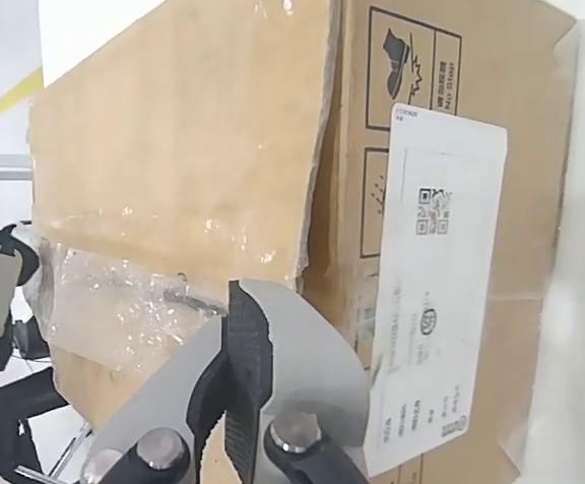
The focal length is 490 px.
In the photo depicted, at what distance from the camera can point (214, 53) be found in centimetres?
17.8

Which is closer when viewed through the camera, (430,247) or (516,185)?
(430,247)

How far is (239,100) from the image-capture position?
0.551 ft

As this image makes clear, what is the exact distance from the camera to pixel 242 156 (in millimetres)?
166

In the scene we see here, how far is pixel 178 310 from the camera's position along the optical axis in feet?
0.64

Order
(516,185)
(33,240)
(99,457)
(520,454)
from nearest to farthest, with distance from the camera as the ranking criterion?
1. (99,457)
2. (516,185)
3. (520,454)
4. (33,240)

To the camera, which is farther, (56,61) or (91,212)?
(56,61)

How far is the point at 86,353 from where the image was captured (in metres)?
0.27

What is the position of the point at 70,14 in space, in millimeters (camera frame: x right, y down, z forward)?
(-323, -327, 714)

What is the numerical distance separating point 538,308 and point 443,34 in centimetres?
15.1

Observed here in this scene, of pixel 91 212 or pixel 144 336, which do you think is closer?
pixel 144 336

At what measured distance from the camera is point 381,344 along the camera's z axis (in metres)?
0.16

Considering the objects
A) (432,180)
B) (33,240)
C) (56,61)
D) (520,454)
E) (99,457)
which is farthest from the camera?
(56,61)

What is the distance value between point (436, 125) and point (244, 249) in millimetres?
75

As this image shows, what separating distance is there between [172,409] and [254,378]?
0.02 m

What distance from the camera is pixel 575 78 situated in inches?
9.61

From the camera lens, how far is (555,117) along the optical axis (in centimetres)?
23.3

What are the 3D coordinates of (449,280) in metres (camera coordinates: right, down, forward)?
(0.057, 0.015, 0.188)

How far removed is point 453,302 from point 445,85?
0.254 ft

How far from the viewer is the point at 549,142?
0.23m

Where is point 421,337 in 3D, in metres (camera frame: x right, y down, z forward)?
(0.046, 0.035, 0.179)

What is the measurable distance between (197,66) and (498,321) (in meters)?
0.17

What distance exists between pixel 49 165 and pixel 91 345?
0.443ft
